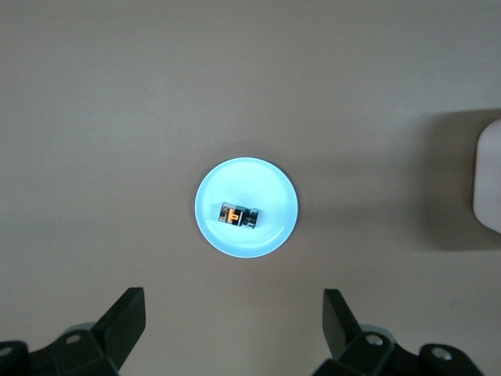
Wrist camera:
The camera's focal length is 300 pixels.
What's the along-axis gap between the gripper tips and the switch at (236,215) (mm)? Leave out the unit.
368
